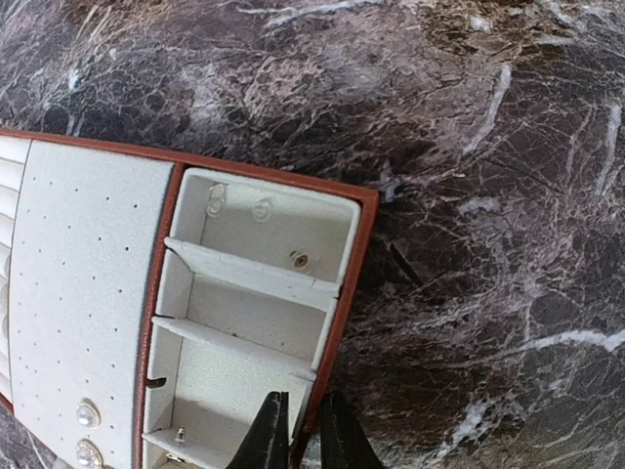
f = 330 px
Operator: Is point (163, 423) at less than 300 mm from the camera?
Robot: yes
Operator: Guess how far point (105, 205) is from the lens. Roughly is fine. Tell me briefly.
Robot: Approximately 103 mm.
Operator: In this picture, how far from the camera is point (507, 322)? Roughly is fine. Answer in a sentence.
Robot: Point (507, 322) sits about 97 mm away.
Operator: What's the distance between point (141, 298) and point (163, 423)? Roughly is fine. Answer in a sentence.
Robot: They're about 53 mm apart.
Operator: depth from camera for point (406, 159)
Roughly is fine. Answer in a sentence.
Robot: The camera is 105 mm from point (406, 159).
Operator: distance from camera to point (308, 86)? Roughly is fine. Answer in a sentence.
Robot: Point (308, 86) sits about 112 mm away.
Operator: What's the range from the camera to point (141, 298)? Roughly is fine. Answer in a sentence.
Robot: It's about 99 mm away.
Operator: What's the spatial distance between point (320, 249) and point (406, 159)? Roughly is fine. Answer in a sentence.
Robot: It's about 41 mm.
